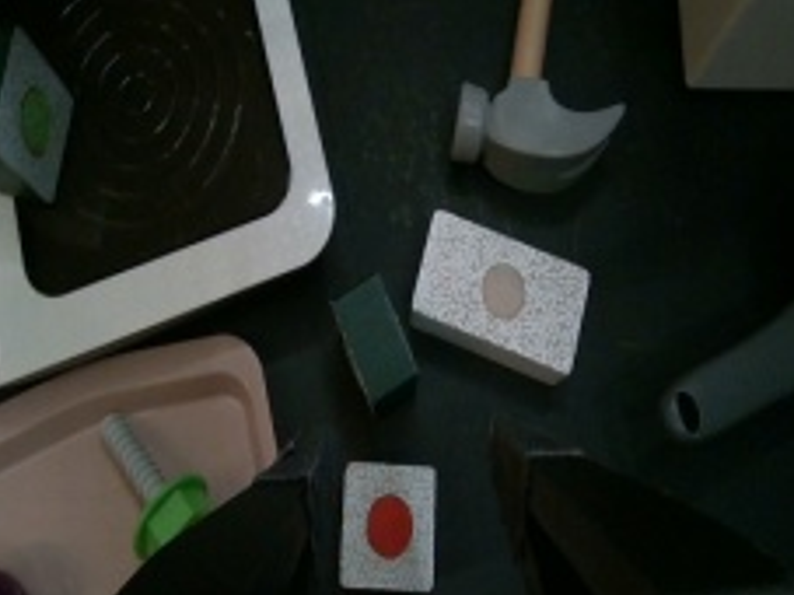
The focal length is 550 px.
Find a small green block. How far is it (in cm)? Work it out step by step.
Position in the image: (376, 344)
Opposite edges: (351, 355), (402, 334)
Size in pixels = √((402 - 351)² + (355 - 334)²) = 55 px
Actual size ≈ 2.0 cm
Distance from the camera = focal length · actual size / size in pixels = 550 · 2.0 / 55 = 20.0 cm
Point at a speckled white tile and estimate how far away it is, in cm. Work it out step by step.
Position in the image: (515, 306)
Opposite edges: (421, 265), (579, 331)
Size in pixels = √((579 - 421)² + (331 - 265)²) = 171 px
Actual size ≈ 6.5 cm
Distance from the camera = focal length · actual size / size in pixels = 550 · 6.5 / 171 = 20.9 cm
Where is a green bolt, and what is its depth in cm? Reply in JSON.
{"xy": [169, 509], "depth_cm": 19.5}
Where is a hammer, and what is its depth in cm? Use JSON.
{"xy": [533, 145], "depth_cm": 22.2}
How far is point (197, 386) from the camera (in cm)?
22.2
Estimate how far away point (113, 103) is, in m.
0.216
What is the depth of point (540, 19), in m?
0.238
